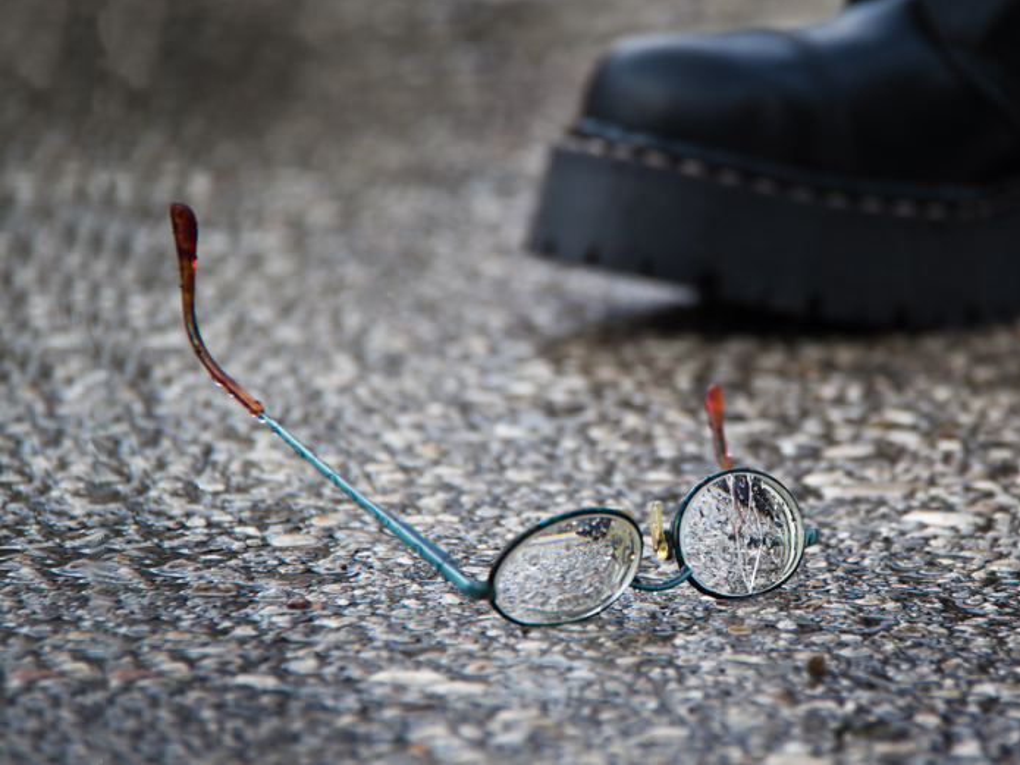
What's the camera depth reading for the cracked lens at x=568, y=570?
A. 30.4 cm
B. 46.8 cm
B.
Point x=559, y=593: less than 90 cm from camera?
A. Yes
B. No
A.
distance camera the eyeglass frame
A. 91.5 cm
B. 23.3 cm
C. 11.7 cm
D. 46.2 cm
D.
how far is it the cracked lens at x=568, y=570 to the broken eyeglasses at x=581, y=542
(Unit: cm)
0.9 cm
